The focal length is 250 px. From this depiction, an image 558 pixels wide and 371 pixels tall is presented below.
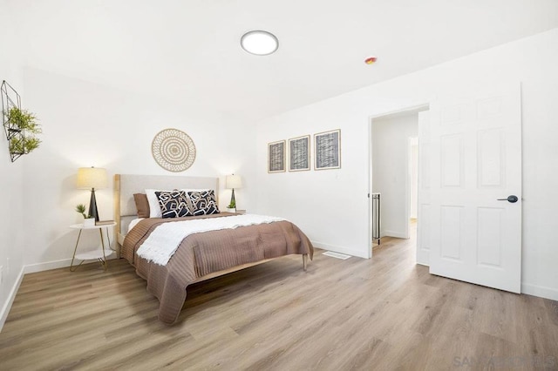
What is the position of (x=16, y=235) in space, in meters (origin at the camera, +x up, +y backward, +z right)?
(-0.51, -2.48, -2.66)

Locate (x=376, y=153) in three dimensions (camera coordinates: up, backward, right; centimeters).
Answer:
(69, -529, 210)

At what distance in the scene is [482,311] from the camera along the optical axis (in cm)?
207

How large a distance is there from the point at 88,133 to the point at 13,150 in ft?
4.40

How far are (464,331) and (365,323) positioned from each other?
0.68m

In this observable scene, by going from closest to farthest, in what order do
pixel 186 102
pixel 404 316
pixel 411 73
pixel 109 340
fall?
1. pixel 109 340
2. pixel 404 316
3. pixel 411 73
4. pixel 186 102

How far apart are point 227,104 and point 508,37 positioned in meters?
3.72

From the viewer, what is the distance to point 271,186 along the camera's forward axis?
5.07 meters

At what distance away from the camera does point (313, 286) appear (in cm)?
259

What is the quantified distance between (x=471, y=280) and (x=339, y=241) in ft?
5.56

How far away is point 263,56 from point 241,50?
0.82 feet

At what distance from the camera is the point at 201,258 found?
2.19 metres

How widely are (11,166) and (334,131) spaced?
387cm

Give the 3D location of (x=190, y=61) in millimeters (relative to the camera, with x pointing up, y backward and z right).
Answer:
(1436, -2836, -1023)

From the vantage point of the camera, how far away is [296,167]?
15.0ft

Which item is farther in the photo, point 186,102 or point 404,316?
point 186,102

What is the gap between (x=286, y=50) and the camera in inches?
102

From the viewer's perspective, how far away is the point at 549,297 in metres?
2.27

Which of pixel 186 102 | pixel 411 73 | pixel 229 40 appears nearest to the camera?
pixel 229 40

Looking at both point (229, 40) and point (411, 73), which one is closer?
point (229, 40)

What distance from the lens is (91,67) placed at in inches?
117

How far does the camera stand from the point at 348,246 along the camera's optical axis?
3.80m

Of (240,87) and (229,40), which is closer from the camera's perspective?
(229,40)
